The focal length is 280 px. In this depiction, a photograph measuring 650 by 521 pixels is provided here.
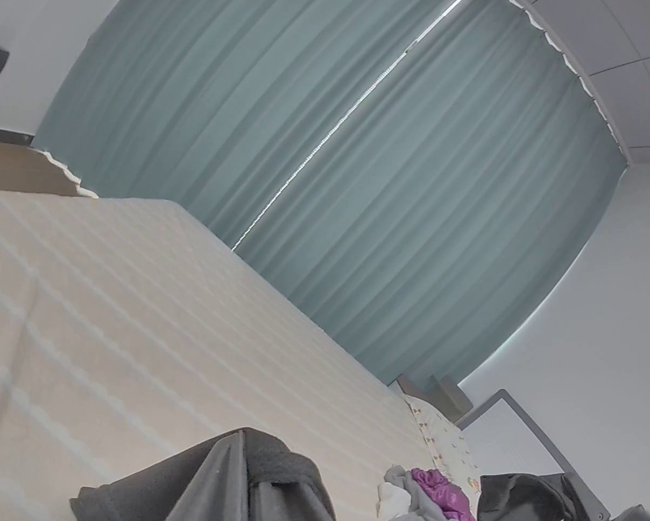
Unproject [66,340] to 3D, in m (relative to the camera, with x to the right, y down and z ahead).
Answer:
(-0.316, 0.093, 0.239)

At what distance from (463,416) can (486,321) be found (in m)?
0.598

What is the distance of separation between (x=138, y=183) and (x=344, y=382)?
150.2 centimetres

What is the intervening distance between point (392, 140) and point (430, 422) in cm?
139.6

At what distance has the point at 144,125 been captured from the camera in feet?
4.268

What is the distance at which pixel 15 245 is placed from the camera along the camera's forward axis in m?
0.259

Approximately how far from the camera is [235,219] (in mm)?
1448

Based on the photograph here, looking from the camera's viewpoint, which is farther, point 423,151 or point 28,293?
point 423,151

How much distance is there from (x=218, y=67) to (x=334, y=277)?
132.0 cm

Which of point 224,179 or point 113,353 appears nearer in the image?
point 113,353

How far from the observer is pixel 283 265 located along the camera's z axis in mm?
1516

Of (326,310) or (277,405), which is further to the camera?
(326,310)

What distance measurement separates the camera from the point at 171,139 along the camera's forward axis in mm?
1337

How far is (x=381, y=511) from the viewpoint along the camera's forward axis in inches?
17.55

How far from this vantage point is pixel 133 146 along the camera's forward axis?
1313mm

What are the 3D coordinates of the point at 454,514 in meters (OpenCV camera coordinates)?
(0.341, 0.550, 0.473)

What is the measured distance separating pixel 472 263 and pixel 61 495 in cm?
187.3

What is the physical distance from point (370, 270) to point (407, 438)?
0.872 m

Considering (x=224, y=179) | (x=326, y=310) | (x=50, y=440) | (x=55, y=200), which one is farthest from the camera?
(x=326, y=310)

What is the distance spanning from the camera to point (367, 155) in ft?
4.804

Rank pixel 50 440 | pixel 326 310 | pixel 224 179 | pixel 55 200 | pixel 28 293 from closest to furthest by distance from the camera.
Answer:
pixel 50 440 → pixel 28 293 → pixel 55 200 → pixel 224 179 → pixel 326 310

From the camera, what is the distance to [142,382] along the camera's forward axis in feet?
0.964

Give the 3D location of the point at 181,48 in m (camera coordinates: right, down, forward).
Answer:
(-0.716, -1.242, 1.250)
